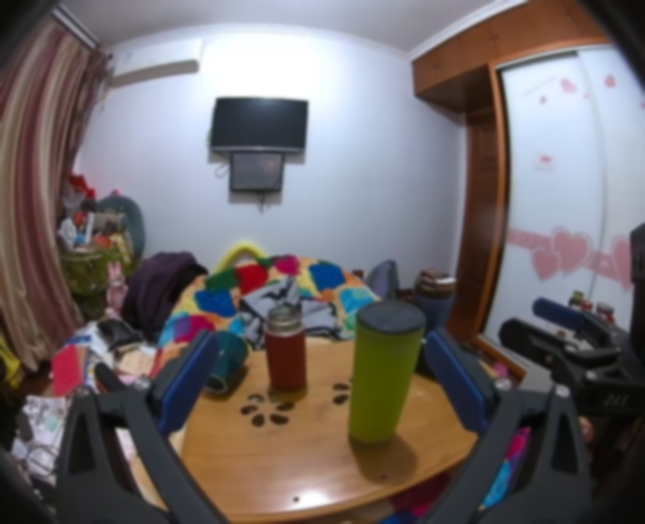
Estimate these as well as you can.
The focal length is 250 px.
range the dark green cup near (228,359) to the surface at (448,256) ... 2.7m.
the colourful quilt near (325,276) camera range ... 1.1m.
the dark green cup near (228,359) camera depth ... 0.3m.
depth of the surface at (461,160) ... 2.2m.
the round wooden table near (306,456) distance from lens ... 0.2m.
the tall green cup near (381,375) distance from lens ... 0.2m.
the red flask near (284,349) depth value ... 0.3m.
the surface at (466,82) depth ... 1.4m.
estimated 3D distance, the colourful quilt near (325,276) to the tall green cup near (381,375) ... 0.9m.
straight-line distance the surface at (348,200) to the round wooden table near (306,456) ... 2.0m.
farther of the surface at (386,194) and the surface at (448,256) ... The surface at (448,256).
